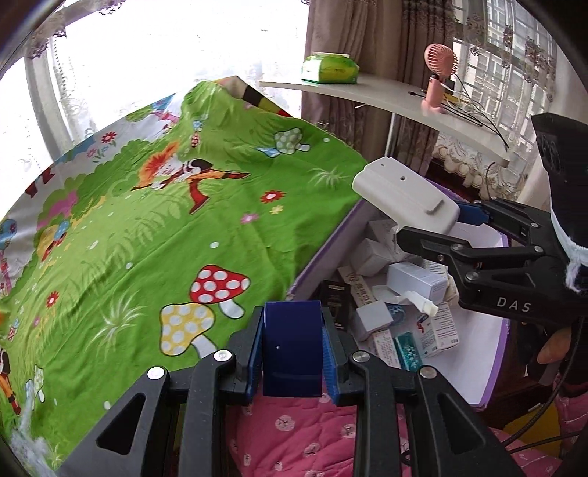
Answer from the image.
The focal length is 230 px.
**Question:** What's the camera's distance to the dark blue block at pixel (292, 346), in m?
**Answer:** 0.096 m

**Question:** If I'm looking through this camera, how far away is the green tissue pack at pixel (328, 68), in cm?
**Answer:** 42.6 cm

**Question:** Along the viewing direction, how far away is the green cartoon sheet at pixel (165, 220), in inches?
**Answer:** 11.4 in

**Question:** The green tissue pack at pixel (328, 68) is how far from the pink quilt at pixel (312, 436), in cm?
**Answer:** 70.2 cm

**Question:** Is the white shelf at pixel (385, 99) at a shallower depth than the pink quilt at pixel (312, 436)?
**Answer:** No

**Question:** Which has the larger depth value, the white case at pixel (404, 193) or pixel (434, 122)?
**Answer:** Pixel (434, 122)

